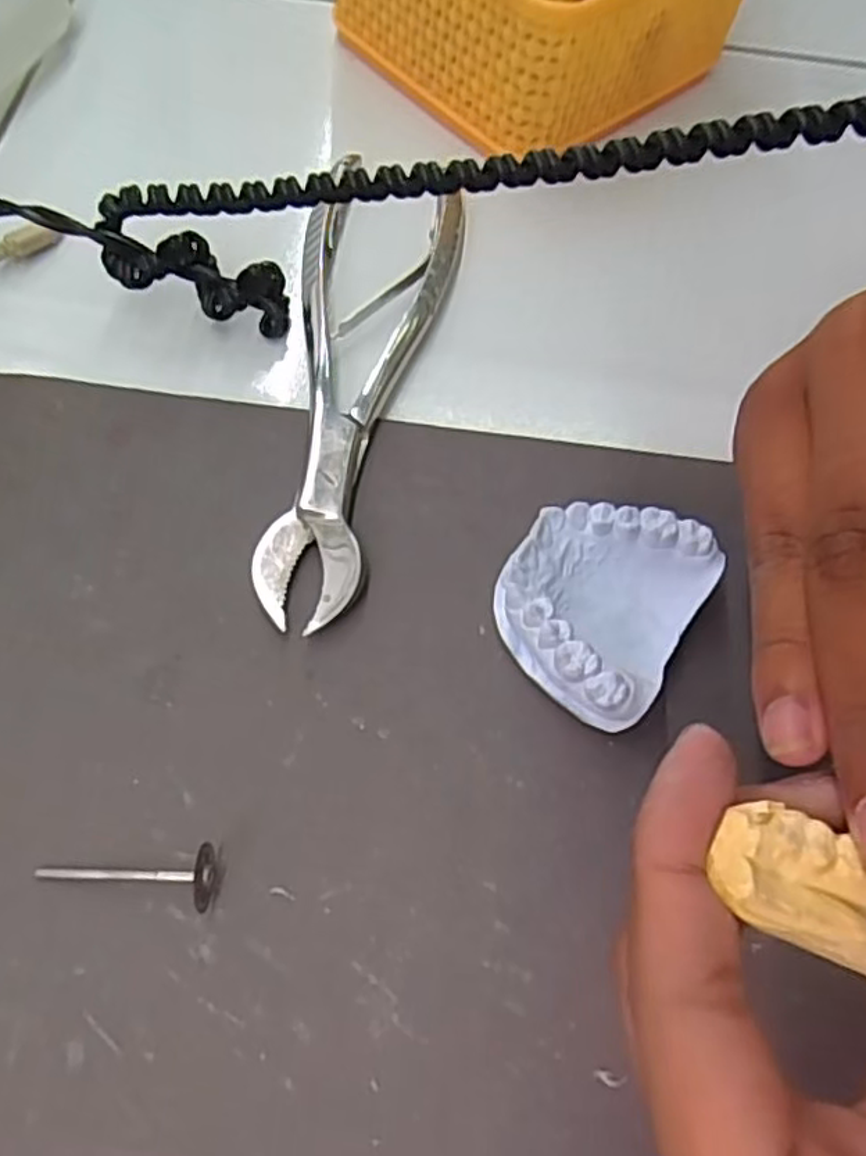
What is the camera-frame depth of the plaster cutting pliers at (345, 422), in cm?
27.1
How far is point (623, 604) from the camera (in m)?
0.221
